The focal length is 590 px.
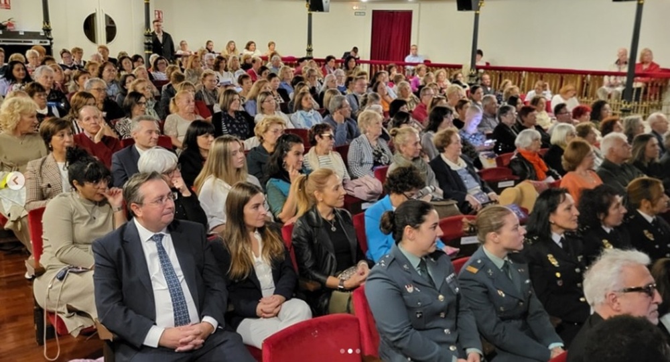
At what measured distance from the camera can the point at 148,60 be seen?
42.5 ft

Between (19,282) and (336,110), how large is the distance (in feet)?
11.5

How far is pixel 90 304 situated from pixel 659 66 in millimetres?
12468

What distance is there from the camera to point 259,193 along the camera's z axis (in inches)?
115

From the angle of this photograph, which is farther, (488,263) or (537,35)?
(537,35)

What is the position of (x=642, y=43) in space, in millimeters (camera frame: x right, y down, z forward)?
(6719, -2990, 12781)

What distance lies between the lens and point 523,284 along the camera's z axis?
277 centimetres

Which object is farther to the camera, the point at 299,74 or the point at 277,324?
the point at 299,74

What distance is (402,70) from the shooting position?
1387 centimetres

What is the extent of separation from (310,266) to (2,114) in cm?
280

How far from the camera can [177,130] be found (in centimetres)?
586

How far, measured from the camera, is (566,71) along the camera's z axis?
11.7 m

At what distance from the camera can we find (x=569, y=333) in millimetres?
2980

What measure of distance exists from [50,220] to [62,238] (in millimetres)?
106

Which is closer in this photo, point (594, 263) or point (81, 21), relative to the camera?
point (594, 263)

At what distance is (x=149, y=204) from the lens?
245cm

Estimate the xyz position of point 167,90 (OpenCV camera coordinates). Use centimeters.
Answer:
(-211, -114, 736)

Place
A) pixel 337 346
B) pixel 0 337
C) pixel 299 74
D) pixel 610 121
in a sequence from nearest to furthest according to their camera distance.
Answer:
pixel 337 346, pixel 0 337, pixel 610 121, pixel 299 74

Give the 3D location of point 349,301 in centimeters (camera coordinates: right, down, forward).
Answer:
(7, 61, 297)

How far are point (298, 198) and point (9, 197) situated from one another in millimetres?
1971

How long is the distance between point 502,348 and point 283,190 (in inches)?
79.0

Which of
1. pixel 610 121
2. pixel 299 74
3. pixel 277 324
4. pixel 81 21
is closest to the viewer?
pixel 277 324

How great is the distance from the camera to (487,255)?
110 inches
